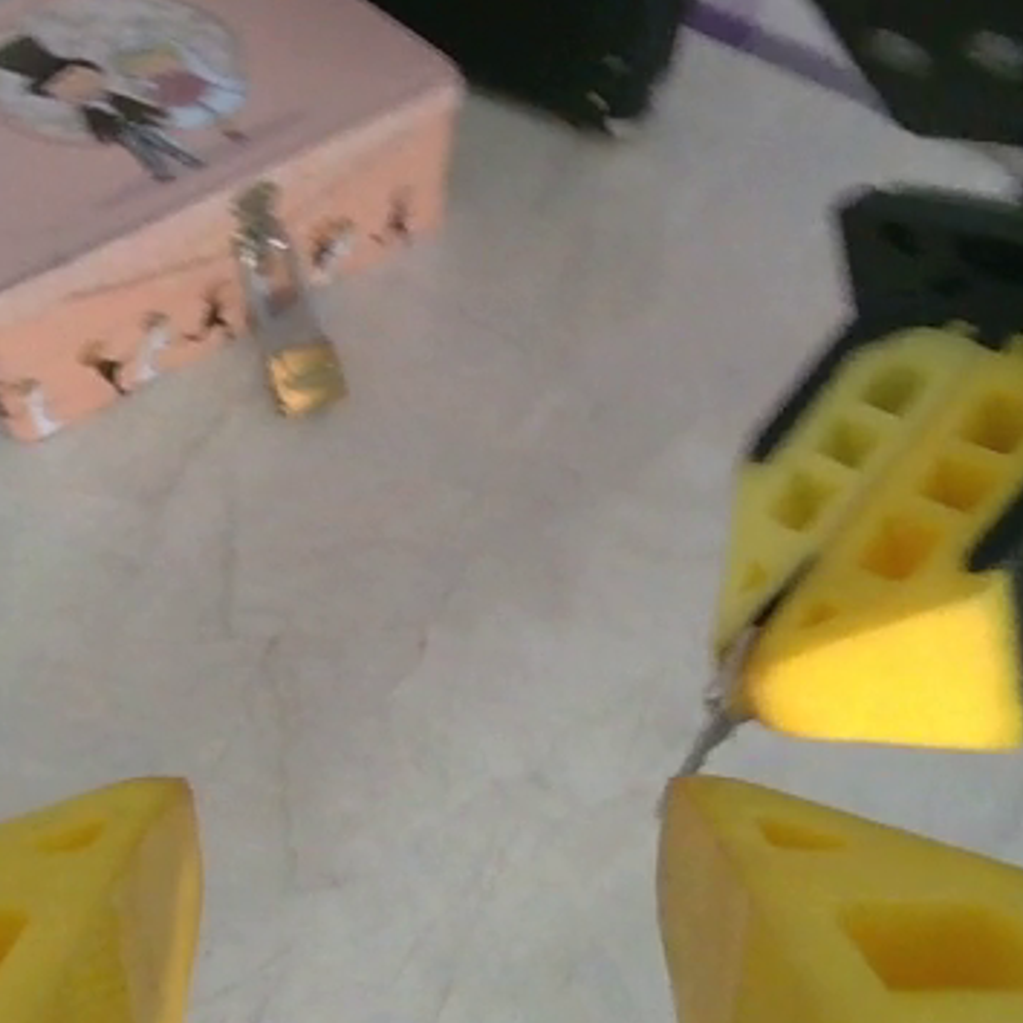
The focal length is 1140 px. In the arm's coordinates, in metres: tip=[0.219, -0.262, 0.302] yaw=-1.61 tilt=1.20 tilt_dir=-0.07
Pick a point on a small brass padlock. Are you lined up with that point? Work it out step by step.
Small brass padlock: pixel (299, 374)
Spot straight below the gripper: below the image
Offset right in the image ≈ -0.035 m
Offset up in the image ≈ 0.297 m
Image right, in the arm's axes = (cos(yaw), sin(yaw)) = (cos(-1.61), sin(-1.61)) = (-0.039, -0.999)
Image up, in the arm's axes = (-sin(yaw), cos(yaw)) = (0.999, -0.039)
Move = offset right × image right + offset up × image up = -0.035 × (-0.039, -0.999) + 0.297 × (0.999, -0.039) = (0.298, 0.023) m
Goal = tip + move = (0.219, -0.262) + (0.298, 0.023) = (0.517, -0.239) m
Distance to move = √(0.298² + 0.023²) = 0.299 m
Lined up (within 0.02 m)? 0.299 ≥ 0.02, so no
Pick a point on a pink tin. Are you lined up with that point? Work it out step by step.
Pink tin: pixel (105, 148)
Spot straight below the gripper: below the image
Offset right in the image ≈ -0.116 m
Offset up in the image ≈ 0.353 m
Image right, in the arm's axes = (cos(yaw), sin(yaw)) = (cos(-1.61), sin(-1.61)) = (-0.039, -0.999)
Image up, in the arm's axes = (-sin(yaw), cos(yaw)) = (0.999, -0.039)
Move = offset right × image right + offset up × image up = -0.116 × (-0.039, -0.999) + 0.353 × (0.999, -0.039) = (0.357, 0.102) m
Goal = tip + move = (0.219, -0.262) + (0.357, 0.102) = (0.576, -0.160) m
Distance to move = √(0.357² + 0.102²) = 0.371 m
Lined up (within 0.02 m)? 0.371 ≥ 0.02, so no
